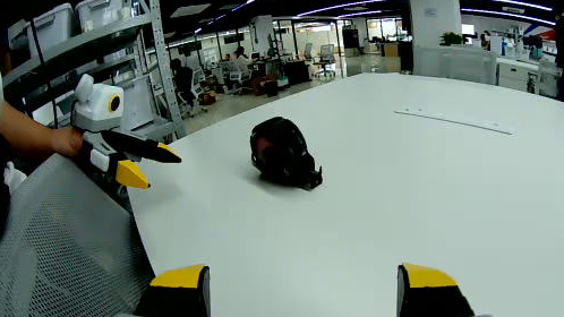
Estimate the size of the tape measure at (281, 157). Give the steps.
Physical size: about 10.1 cm
Edge pixels: (263, 121), (297, 187)
Size in pixels = sqrt((297 - 263)^2 + (187 - 121)^2) = 74 px
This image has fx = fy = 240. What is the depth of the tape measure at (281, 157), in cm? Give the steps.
Depth = focal length * physical size / size in pixels = 240 * 10.1 / 74 = 32.8 cm
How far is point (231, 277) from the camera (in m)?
0.20
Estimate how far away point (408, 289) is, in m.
0.08
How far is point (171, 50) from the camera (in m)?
4.70
